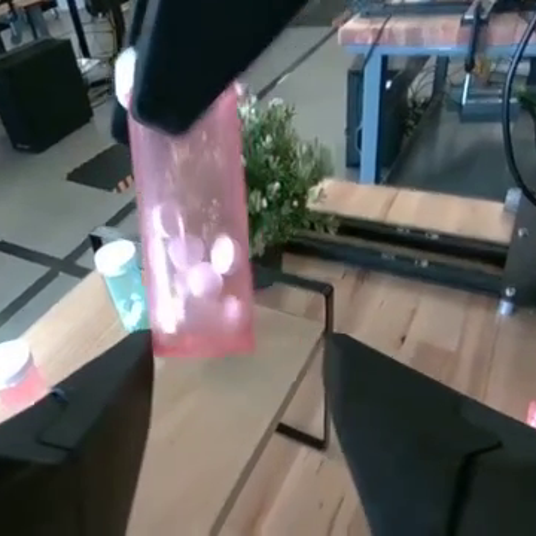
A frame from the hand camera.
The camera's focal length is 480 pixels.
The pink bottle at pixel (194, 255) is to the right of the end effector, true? No.
